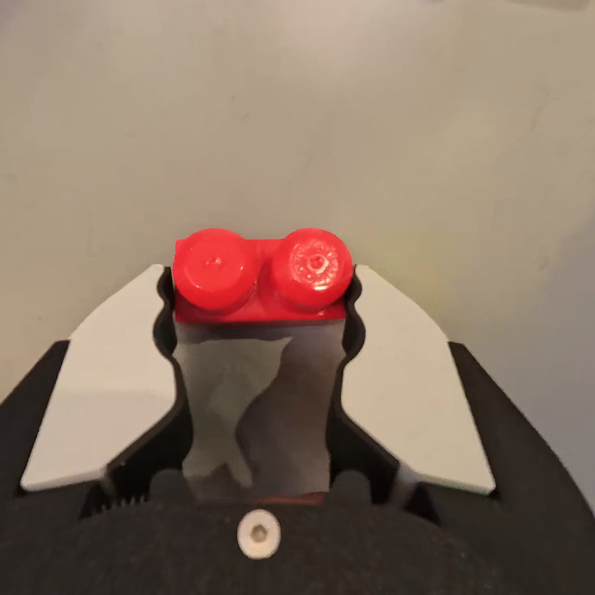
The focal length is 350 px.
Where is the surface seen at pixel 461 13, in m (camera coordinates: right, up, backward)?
(0.084, 0.149, -0.191)

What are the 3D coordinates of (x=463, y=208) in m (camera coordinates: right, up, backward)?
(0.075, 0.041, -0.170)

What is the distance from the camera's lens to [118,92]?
0.16 meters

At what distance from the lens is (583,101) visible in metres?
0.19

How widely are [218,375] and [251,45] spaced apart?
16.5 cm

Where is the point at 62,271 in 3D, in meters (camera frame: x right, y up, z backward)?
(-0.105, 0.011, -0.144)

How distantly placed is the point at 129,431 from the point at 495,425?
0.235ft

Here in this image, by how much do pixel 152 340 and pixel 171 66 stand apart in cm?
15.5

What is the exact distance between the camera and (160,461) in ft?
0.22

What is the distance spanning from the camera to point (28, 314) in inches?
5.47

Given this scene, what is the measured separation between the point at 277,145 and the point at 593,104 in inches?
6.20

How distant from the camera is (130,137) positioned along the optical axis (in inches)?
6.27

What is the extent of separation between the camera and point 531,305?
0.16 metres

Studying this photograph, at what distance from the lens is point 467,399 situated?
79 millimetres

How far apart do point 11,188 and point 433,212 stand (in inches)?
7.71

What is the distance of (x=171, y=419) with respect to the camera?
6.7 centimetres

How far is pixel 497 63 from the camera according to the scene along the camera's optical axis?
18.7cm

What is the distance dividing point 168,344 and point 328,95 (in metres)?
0.15
